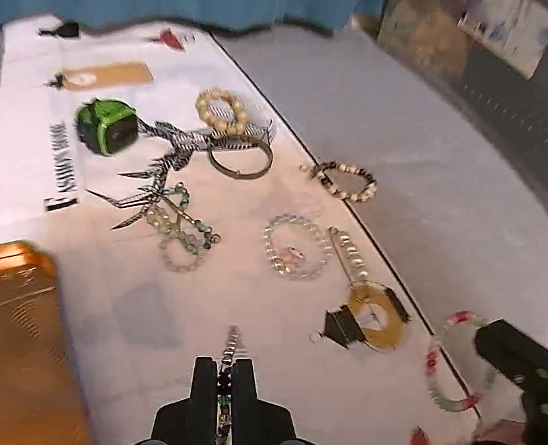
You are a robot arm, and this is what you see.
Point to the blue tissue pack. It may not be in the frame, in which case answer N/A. N/A
Find the white printed cloth. Give the pixel, then the depth in centimeters. It may not be in the frame, in which case answer N/A. x=30, y=160, 32.6 centimetres
